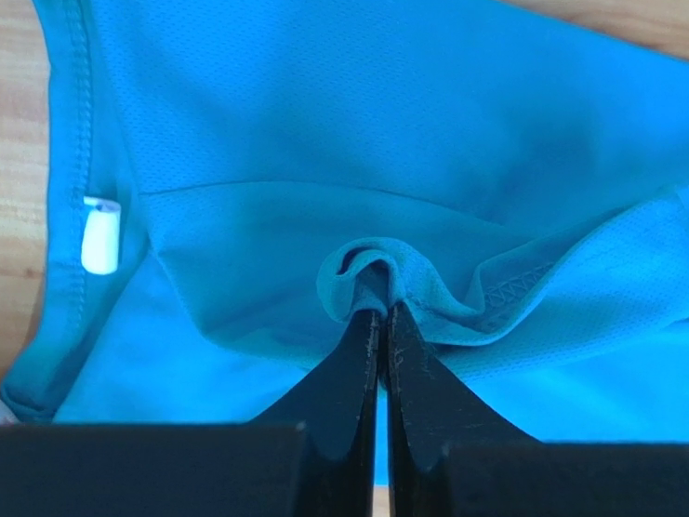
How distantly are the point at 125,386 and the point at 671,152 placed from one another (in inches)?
9.18

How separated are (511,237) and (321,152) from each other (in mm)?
77

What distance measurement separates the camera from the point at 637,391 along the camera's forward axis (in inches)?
11.22

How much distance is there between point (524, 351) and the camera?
18.1cm

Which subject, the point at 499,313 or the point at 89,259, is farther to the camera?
the point at 89,259

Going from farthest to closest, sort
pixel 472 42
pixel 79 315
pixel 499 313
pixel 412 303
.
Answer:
1. pixel 79 315
2. pixel 472 42
3. pixel 499 313
4. pixel 412 303

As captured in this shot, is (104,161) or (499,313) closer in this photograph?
(499,313)

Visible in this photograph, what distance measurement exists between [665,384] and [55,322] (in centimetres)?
27.2

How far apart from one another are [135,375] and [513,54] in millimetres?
184

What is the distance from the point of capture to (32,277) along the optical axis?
225mm

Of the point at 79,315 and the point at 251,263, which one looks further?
the point at 79,315

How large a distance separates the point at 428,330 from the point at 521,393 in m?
0.132

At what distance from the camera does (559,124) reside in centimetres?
22.3

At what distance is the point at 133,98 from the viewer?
0.190 m

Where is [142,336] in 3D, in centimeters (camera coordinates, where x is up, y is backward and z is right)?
(-2.9, -23.0, -7.4)

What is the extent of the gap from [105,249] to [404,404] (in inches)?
6.37

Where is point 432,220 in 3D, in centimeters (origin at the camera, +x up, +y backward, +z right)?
(1.4, -21.7, 3.2)

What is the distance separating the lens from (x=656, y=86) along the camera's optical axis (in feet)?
0.729

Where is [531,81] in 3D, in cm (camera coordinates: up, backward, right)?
(6.5, -21.5, 6.9)

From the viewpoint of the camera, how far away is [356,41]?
200mm

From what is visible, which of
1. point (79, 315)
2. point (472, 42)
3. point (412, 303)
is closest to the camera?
point (412, 303)

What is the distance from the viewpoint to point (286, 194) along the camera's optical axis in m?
0.208

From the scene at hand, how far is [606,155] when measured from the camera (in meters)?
0.229
